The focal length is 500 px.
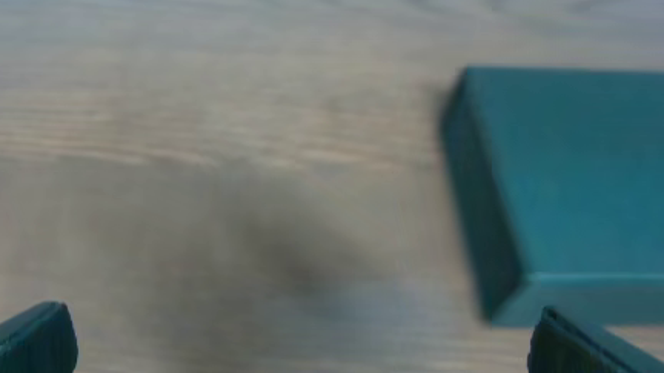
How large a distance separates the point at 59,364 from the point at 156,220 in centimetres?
29.8

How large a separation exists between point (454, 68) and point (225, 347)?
351 millimetres

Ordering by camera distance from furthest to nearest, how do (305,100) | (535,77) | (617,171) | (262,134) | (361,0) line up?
(361,0), (305,100), (262,134), (535,77), (617,171)

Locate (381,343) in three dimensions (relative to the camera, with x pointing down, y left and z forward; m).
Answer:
(0.106, -0.033, 0.350)

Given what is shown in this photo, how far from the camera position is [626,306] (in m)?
0.34

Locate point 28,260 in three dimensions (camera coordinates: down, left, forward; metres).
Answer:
(0.053, 0.220, 0.349)

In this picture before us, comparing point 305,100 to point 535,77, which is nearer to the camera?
point 535,77

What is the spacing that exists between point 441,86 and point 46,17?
1.361 ft

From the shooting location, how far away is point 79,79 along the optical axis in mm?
451

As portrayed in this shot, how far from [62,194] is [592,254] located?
14.87 inches

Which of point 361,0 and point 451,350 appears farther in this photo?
point 361,0

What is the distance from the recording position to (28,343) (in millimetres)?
81

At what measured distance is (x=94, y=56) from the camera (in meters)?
0.47

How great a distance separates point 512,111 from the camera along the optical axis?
14.66 inches

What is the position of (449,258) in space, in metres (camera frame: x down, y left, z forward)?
(0.054, -0.089, 0.392)

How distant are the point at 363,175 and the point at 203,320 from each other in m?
0.17

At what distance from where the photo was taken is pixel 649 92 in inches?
15.80

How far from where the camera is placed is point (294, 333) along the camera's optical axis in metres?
0.35

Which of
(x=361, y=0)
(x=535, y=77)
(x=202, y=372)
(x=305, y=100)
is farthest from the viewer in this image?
(x=361, y=0)

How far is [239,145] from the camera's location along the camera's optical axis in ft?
1.41

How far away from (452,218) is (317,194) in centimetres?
11.1

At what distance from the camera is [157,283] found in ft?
1.16
